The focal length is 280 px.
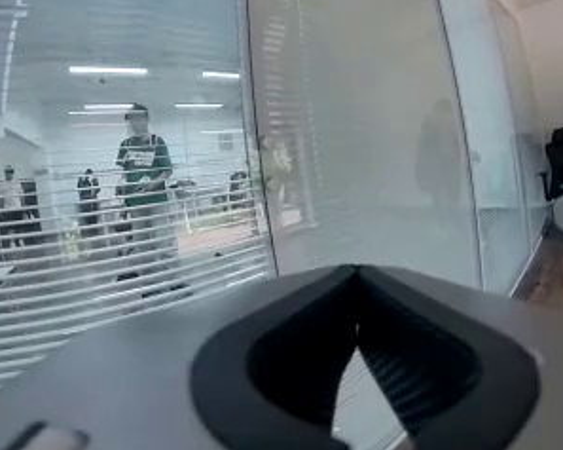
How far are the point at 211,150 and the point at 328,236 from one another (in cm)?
33.5

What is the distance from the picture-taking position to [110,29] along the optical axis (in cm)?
41.2

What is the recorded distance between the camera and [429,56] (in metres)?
0.863

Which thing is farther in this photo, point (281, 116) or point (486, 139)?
point (486, 139)

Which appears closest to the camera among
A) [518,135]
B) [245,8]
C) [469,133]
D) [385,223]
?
[245,8]

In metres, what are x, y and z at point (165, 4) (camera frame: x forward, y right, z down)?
(0.443, -0.248, -0.392)

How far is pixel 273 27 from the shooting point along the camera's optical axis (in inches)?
21.82

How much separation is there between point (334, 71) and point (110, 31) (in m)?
0.513

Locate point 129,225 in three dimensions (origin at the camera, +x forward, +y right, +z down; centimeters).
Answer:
(48.8, -25.3, 1.0)

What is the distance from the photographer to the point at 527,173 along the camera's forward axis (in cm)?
161.5

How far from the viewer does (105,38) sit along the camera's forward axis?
0.413 meters

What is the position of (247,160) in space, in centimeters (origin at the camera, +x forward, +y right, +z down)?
(57.4, -7.0, -12.5)

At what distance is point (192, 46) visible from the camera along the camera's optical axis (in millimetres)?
485

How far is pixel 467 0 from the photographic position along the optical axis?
1.051 meters

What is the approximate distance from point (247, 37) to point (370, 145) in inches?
16.95

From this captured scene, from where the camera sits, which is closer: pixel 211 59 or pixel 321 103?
pixel 211 59

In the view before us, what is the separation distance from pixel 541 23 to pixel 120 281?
360.4cm

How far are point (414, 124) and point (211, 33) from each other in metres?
0.690

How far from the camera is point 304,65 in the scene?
608 mm

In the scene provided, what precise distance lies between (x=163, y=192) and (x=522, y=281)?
2025 mm

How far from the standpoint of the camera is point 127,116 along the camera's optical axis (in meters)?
0.459

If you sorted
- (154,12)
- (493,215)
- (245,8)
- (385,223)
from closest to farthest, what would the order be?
(154,12), (245,8), (385,223), (493,215)

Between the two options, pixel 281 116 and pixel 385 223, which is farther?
pixel 385 223
